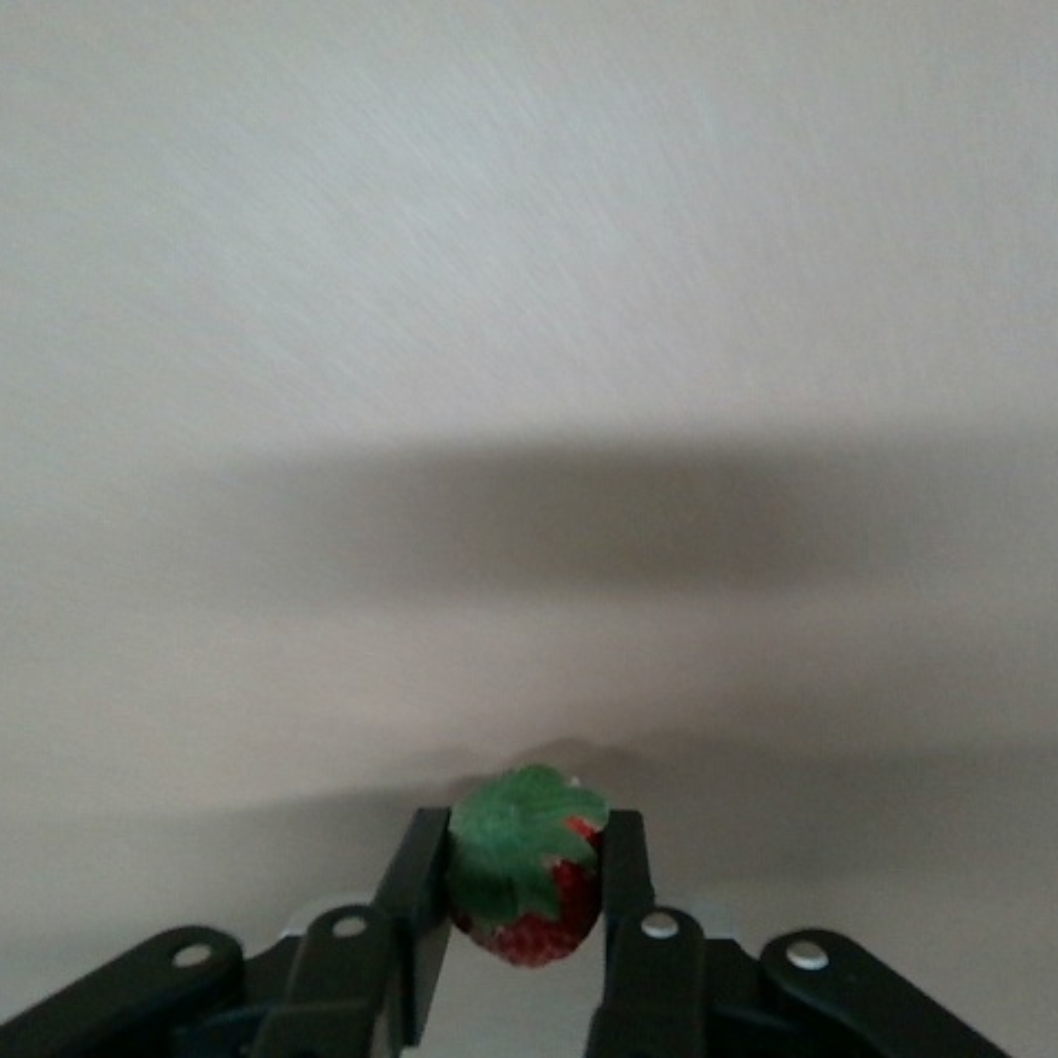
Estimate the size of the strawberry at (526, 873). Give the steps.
True size: about 3.3 cm
Endpoints: (523, 966), (530, 766)
Apparent size = sqrt((530 - 523)^2 + (966 - 766)^2) = 200 px
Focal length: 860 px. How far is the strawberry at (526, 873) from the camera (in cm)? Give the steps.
Distance = focal length * true size / apparent size = 860 * 3.3 / 200 = 14.2 cm
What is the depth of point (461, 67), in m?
0.144
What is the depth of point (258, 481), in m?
0.158
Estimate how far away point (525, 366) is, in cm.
15.4
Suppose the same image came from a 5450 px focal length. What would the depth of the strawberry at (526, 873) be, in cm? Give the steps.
Distance = focal length * true size / apparent size = 5450 * 3.3 / 200 = 89.9 cm
